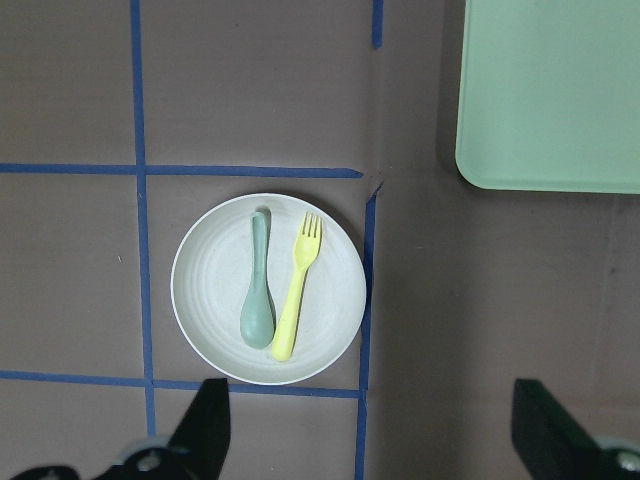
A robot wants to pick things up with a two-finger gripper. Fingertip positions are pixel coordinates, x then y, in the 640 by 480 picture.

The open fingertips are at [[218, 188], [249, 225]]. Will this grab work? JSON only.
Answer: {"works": true}

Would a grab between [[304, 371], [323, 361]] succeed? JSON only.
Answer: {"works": false, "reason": "too_narrow"}

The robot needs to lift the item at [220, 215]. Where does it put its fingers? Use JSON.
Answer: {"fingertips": [[277, 290], [311, 303]]}

